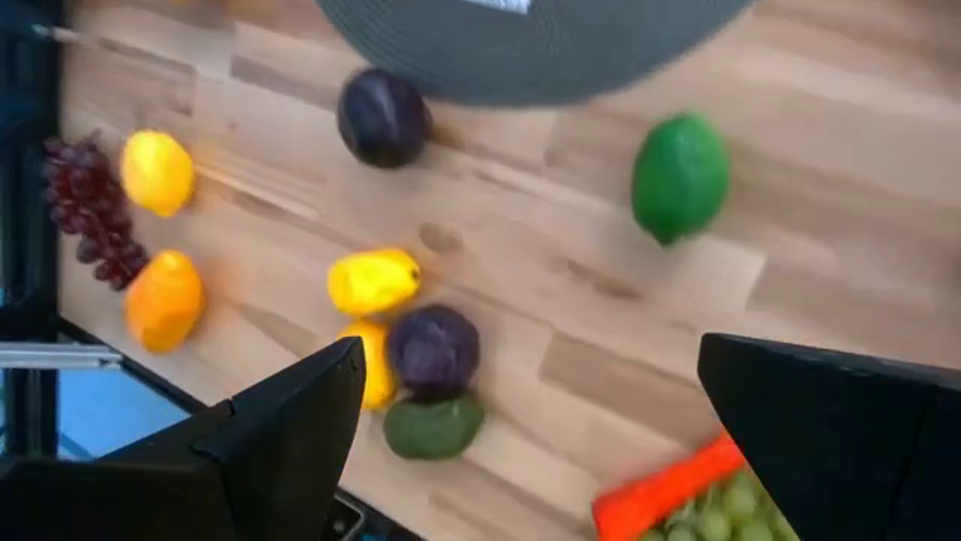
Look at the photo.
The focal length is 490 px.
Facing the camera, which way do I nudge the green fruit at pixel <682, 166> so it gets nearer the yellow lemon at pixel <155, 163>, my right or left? right
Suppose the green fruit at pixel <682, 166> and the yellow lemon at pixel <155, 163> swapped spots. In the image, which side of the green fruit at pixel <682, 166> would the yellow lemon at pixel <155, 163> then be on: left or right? right
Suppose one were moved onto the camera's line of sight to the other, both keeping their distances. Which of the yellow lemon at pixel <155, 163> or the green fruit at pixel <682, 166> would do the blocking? the green fruit
